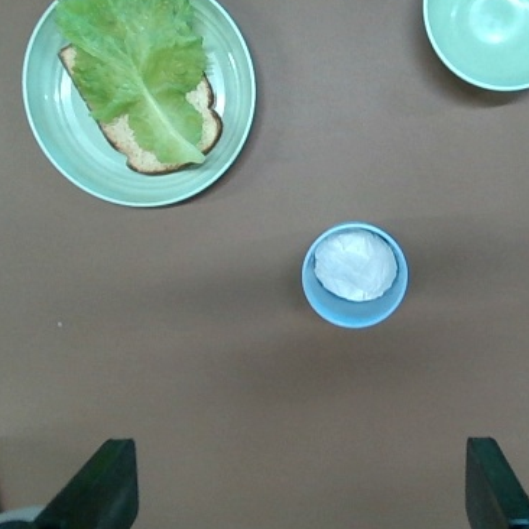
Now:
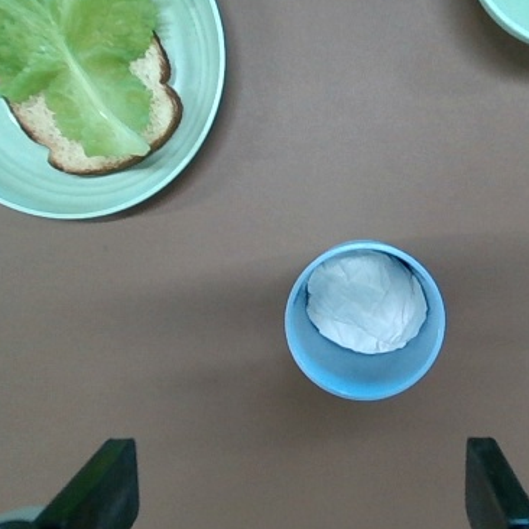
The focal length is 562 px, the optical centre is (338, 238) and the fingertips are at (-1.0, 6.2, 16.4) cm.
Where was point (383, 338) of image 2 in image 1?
[368, 290]
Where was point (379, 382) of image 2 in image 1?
[366, 318]
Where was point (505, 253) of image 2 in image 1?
[457, 231]
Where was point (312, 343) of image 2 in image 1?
[319, 294]
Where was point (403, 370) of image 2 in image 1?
[382, 311]
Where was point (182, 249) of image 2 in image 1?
[223, 228]
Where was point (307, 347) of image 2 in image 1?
[316, 296]
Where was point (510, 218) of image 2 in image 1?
[461, 206]
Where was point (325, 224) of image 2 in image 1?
[327, 210]
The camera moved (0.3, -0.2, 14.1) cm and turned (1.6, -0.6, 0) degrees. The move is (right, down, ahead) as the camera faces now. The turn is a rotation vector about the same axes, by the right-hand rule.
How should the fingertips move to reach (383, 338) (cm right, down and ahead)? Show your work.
Same point in image 1: (368, 290)
Lens distortion: small
Without the rotation = (368, 290) rotated by (-1.6, 0.6, 0) degrees = (374, 306)
Shift in y = 306 − 338 = -32 px
Pixels from centre = 306 − 238 = 68 px
Depth = (focal length × move down − pixels from centre × move ahead) ÷ shift = (562 × (-0.2) − 68 × 14.1) ÷ (-32) = (-112.4 − 958.8) ÷ (-32) = -1071.2 ÷ (-32) = 33.5 cm
Right of the camera = (x − centre x) × depth ÷ focal length = (383 − 338) × 33.5 ÷ 562 = 2.7 cm
Down from the camera = (y − centre y) × depth ÷ focal length = (338 − 238) × 33.5 ÷ 562 = 6.0 cm
From the fingertips = (right, down, depth) − fingertips = (2.7, 6.0, 33.5) − (-1.0, 6.2, 16.4) = (3.7, -0.2, 17.1) cm
Between the fingers? no
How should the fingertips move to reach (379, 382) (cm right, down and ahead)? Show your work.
Same point in image 1: (366, 318)
Lens distortion: small
Without the rotation = (366, 318) rotated by (-1.6, 0.6, 0) degrees = (372, 334)
Shift in y = 334 − 382 = -48 px
Pixels from centre = 334 − 238 = 96 px
Depth = (focal length × move down − pixels from centre × move ahead) ÷ shift = (562 × (-0.2) − 96 × 14.1) ÷ (-48) = (-112.4 − 1353.6) ÷ (-48) = -1466 ÷ (-48) = 30.5 cm
Right of the camera = (x − centre x) × depth ÷ focal length = (379 − 338) × 30.5 ÷ 562 = 2.2 cm
Down from the camera = (y − centre y) × depth ÷ focal length = (382 − 238) × 30.5 ÷ 562 = 7.8 cm
From the fingertips = (right, down, depth) − fingertips = (2.2, 7.8, 30.5) − (-1.0, 6.2, 16.4) = (3.2, 1.6, 14.1) cm
Between the fingers? no
